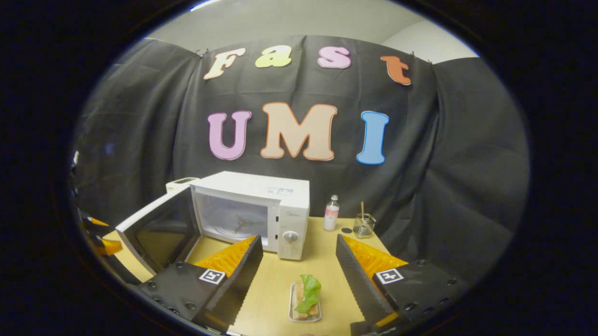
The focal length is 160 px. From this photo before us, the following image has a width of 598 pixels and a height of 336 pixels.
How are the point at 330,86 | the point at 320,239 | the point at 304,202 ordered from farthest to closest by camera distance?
the point at 330,86, the point at 320,239, the point at 304,202

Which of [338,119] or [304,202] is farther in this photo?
[338,119]

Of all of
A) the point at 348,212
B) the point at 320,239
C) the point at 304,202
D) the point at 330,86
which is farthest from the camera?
the point at 348,212

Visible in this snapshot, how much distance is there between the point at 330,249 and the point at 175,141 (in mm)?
1165

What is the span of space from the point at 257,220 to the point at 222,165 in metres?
0.42

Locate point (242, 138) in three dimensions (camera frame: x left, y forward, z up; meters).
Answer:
(0.298, 0.761, 0.181)

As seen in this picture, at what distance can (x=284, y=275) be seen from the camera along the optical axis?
371mm

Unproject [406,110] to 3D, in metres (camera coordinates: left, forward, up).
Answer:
(-0.601, 0.638, 0.374)

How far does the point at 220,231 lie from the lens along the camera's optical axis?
19.40 inches

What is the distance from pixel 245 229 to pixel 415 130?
3.332 feet

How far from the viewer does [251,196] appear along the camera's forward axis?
0.43 m

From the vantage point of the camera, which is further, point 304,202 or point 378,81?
point 378,81

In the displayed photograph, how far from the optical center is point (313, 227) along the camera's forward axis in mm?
686

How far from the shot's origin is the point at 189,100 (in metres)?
0.73

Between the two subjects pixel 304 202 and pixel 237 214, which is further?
pixel 237 214

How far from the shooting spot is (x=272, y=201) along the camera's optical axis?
434 millimetres

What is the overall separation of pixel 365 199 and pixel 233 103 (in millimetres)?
948

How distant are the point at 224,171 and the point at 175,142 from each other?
0.51 metres

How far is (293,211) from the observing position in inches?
15.85

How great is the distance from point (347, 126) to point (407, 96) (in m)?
0.46

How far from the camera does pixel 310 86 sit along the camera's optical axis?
681mm

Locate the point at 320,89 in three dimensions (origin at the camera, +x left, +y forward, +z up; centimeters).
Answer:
(-10.8, 68.0, 45.4)

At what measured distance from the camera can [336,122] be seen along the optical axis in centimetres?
70.5
